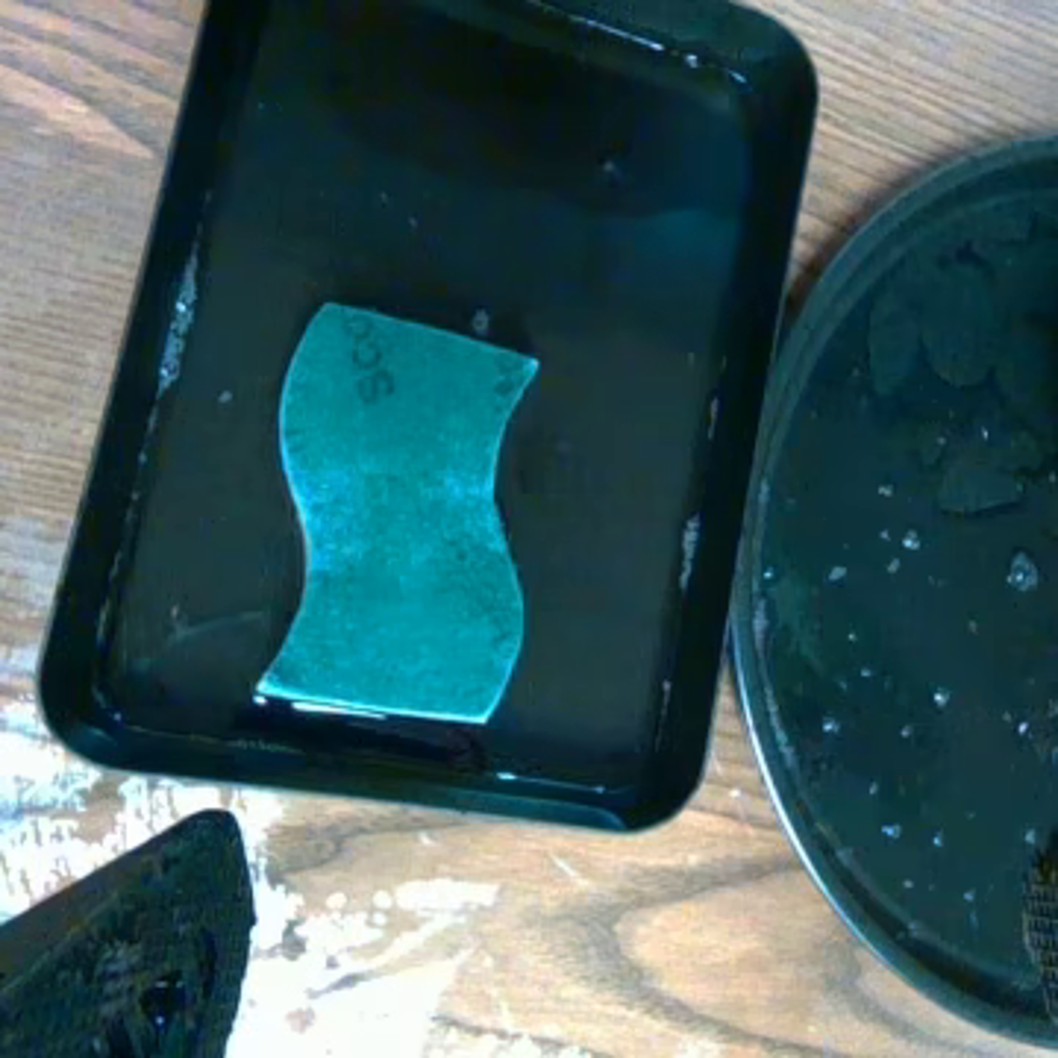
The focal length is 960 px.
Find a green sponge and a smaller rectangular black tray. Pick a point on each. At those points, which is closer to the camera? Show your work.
Green sponge: pixel (404, 645), depth: about 29.3 cm
Smaller rectangular black tray: pixel (495, 166), depth: about 32.4 cm
Depths: 29.3 < 32.4
Closer to the camera: green sponge
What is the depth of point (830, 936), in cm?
35.4
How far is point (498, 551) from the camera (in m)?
0.31
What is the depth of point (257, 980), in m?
0.29
